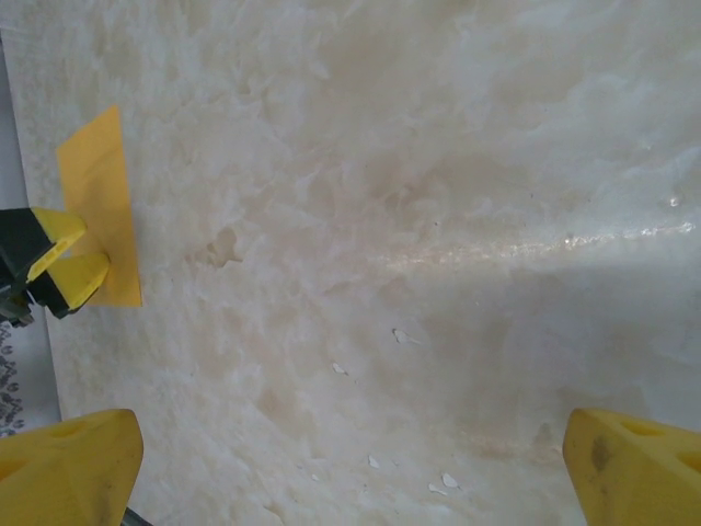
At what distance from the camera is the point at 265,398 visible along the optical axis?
29.9 centimetres

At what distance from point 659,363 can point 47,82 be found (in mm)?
673

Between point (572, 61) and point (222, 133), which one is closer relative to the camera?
point (572, 61)

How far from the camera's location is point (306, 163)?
24.8 centimetres

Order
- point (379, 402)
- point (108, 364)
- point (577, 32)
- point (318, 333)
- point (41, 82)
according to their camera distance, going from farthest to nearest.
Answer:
point (41, 82)
point (108, 364)
point (318, 333)
point (379, 402)
point (577, 32)

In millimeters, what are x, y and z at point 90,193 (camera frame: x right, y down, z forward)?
(-290, -83, 475)

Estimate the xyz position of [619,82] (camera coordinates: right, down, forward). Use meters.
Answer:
(0.091, -0.063, 0.145)

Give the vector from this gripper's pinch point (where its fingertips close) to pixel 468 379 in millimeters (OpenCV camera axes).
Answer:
(53, 15, 101)

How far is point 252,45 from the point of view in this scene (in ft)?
0.877

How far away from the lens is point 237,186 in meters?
0.293

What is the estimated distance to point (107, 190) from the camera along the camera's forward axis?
1.450 ft

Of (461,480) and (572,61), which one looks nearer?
(572,61)

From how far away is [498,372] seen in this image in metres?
0.185

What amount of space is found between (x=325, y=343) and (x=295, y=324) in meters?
0.027

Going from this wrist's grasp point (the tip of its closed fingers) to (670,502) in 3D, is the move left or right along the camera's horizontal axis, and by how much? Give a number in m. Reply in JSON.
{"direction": "right", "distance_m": 0.048}

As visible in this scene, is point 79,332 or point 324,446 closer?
point 324,446

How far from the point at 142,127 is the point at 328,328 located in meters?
0.263

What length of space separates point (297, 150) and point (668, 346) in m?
0.199

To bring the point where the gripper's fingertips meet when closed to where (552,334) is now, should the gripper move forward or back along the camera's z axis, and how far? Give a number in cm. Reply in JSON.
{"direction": "forward", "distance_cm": 7.5}

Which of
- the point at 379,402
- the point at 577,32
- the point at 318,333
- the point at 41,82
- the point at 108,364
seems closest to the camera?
the point at 577,32

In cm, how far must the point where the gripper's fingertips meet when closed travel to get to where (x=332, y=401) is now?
16.8

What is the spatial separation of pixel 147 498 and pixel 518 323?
0.467m

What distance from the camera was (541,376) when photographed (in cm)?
17.3

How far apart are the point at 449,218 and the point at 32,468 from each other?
16.6cm

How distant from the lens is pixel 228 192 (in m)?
0.301

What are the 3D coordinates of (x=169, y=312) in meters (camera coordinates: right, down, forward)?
(-0.160, 0.040, 0.380)

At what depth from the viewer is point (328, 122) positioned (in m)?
0.233
